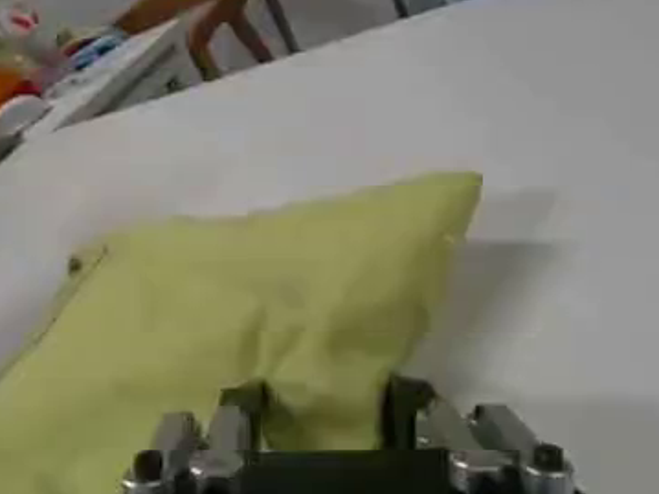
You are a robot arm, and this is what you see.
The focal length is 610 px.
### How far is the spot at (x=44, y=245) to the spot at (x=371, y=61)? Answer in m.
about 0.319 m

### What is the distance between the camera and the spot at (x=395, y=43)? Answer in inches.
about 21.0 in

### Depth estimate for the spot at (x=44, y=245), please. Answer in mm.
about 512 mm

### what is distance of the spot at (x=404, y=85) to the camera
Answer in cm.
about 45.5 cm

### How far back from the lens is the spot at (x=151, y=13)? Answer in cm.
about 183.1 cm

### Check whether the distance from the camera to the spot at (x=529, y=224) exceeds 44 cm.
no

